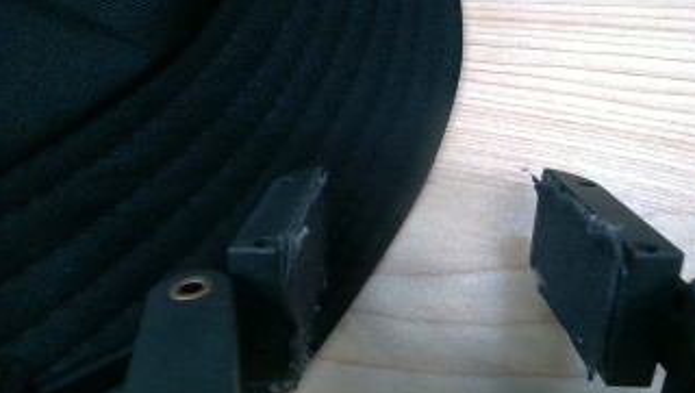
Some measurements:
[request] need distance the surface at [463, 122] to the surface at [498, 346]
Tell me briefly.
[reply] Estimated: 0.068 m.
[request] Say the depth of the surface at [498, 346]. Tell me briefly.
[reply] 0.113 m, roughly.
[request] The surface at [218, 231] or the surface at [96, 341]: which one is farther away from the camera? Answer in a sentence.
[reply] The surface at [218, 231] is the more distant one.
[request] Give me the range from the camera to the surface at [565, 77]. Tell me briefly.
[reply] About 0.149 m.
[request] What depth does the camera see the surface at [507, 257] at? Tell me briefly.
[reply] Approximately 0.123 m.
